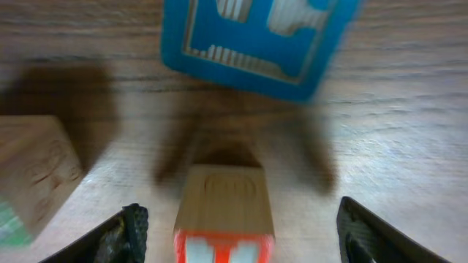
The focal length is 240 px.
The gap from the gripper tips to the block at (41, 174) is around 6.7 centimetres.
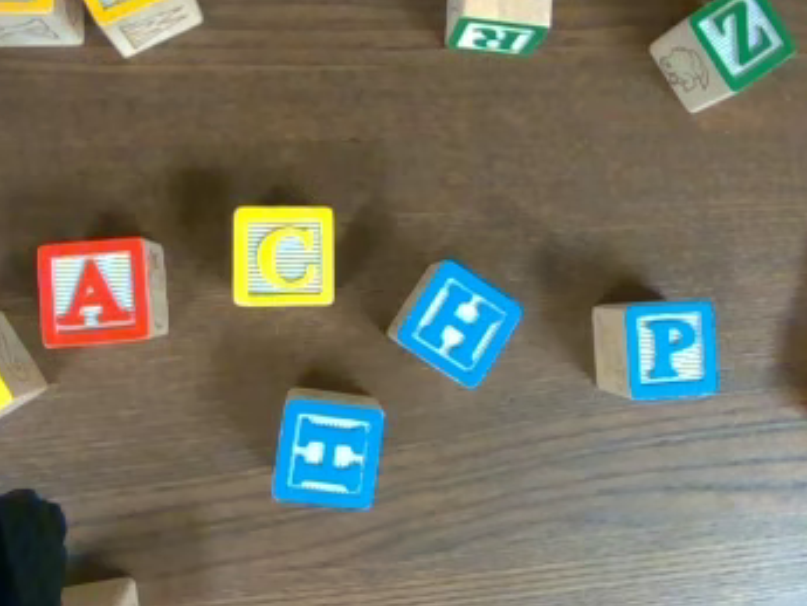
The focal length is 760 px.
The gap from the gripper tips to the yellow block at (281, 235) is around 14.8 centimetres.
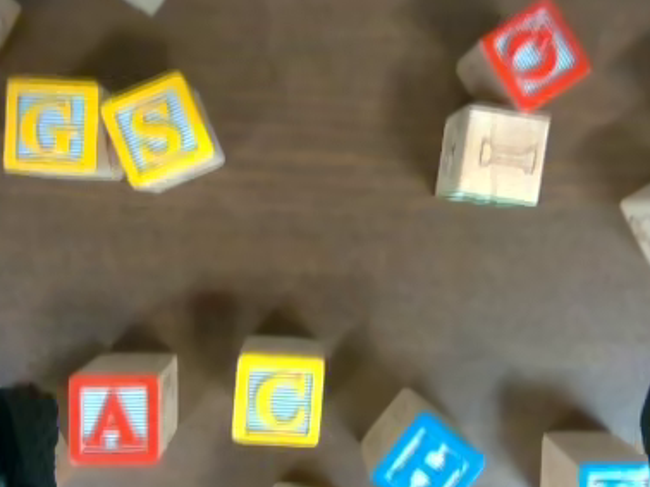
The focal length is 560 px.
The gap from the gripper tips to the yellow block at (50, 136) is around 14.4 centimetres.
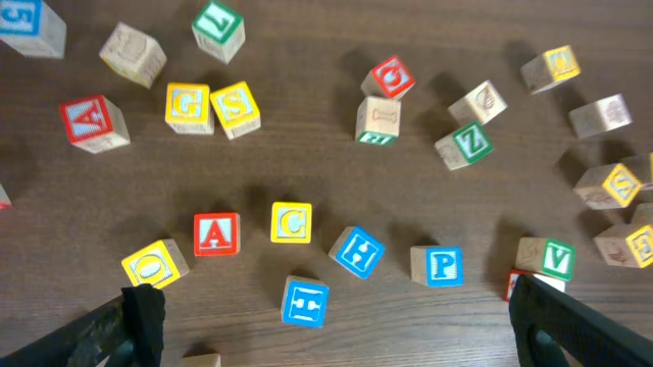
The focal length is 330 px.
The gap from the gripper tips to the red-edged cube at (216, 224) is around 16.7 centimetres.
